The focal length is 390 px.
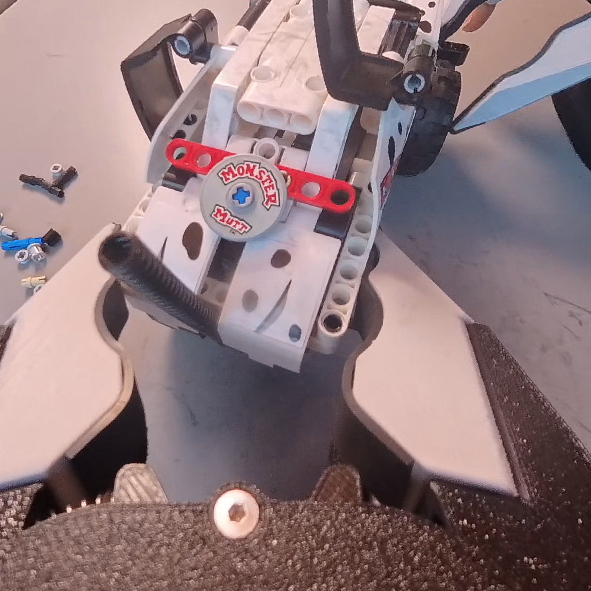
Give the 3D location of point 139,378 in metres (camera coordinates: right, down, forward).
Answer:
(-0.075, 0.038, 0.179)

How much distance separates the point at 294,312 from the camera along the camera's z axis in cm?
10.2

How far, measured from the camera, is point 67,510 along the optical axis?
0.062 meters

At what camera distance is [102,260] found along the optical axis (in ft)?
0.232

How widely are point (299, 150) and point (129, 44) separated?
258mm

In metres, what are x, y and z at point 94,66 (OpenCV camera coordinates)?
(-0.152, -0.172, 0.261)

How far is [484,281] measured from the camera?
20.4 cm

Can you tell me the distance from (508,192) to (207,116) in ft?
0.596

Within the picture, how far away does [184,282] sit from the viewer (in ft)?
0.336

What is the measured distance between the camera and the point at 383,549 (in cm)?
5.3

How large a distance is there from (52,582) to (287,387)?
0.450 feet

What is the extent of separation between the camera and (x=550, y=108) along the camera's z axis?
0.816 ft

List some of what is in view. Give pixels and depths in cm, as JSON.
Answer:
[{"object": "grey table", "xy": [538, 357], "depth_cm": 19.0}]

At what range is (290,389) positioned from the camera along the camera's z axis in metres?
0.180
